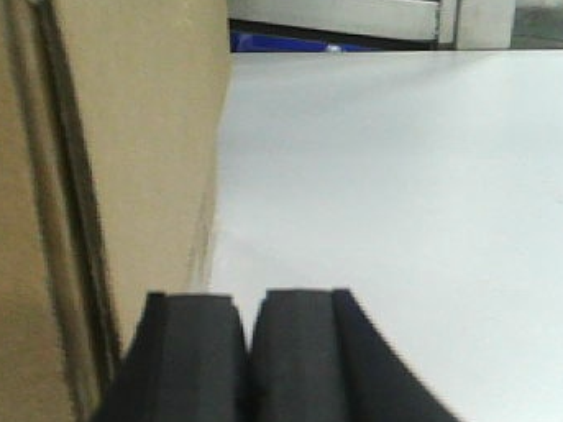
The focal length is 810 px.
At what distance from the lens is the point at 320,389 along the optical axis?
90mm

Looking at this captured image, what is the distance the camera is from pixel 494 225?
51.1 centimetres

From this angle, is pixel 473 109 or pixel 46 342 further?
pixel 473 109

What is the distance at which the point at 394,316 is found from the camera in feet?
1.467

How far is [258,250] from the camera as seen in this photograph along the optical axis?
484 millimetres

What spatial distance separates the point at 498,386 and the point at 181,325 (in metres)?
0.340

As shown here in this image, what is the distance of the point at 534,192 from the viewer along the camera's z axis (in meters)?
0.542

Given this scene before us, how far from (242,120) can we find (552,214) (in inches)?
8.94

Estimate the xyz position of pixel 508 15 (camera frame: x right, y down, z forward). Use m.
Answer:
(0.191, -0.166, 0.690)

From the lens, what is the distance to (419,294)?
460 millimetres

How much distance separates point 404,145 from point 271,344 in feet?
1.638

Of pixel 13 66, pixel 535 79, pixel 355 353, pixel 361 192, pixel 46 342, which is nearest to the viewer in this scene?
pixel 355 353

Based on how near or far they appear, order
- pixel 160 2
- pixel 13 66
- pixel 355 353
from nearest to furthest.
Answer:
pixel 355 353 < pixel 13 66 < pixel 160 2

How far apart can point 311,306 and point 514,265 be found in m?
0.401

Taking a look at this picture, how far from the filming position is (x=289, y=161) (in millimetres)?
564

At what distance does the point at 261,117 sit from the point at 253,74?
7.7cm

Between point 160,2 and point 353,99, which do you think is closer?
point 160,2

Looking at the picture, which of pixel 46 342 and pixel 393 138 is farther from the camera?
pixel 393 138

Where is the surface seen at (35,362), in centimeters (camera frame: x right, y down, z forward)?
(-6.2, 3.8, 21.0)

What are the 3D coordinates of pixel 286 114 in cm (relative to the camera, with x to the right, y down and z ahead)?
(0.4, -7.3, 61.3)

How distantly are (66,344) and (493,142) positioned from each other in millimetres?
444

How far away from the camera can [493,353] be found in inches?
16.88

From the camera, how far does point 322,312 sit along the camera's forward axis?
0.339ft
